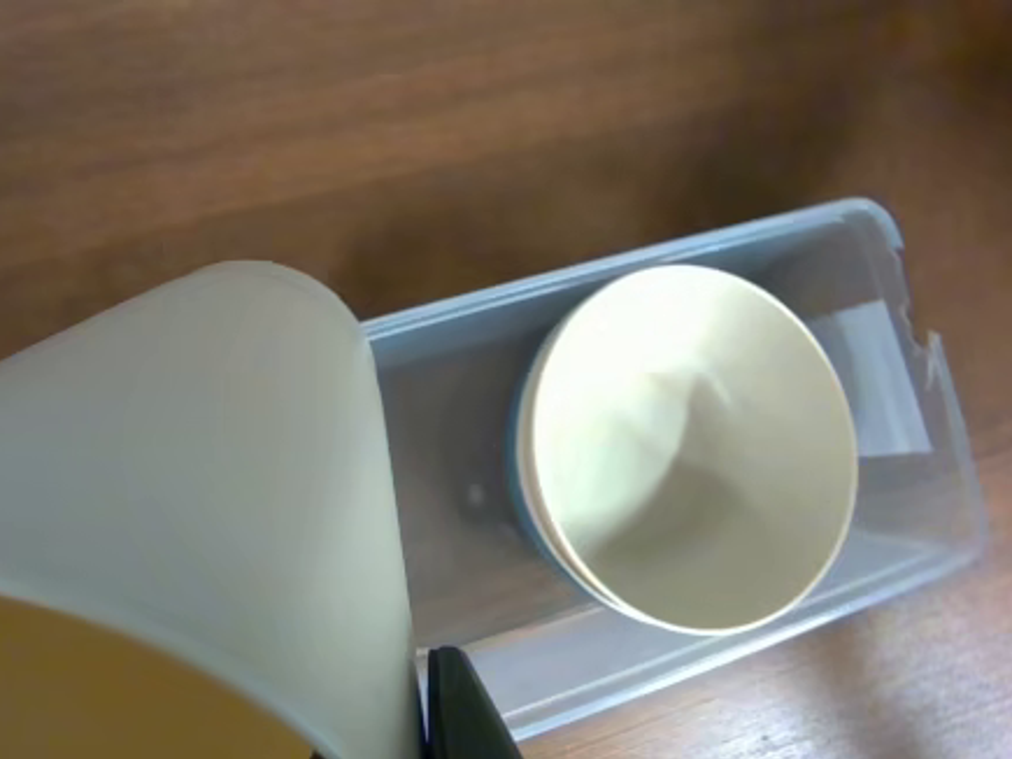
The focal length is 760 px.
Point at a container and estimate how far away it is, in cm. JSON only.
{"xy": [619, 655], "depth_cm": 36.8}
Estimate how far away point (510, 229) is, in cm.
43.8
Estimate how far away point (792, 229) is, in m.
0.359
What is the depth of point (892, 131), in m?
0.489
